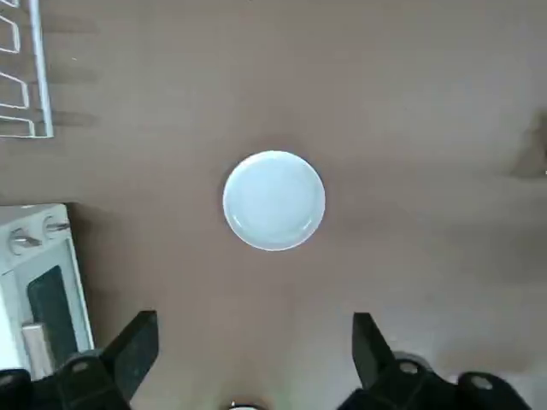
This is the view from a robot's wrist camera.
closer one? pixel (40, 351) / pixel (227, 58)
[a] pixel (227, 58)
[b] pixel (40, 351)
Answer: b
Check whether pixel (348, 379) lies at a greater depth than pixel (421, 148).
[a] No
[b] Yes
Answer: b
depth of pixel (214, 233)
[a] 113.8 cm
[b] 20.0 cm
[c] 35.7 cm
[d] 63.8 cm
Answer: d
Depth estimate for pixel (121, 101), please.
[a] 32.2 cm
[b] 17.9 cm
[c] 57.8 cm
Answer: c
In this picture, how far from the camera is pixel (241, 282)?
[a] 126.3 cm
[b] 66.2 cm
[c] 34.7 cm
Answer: b
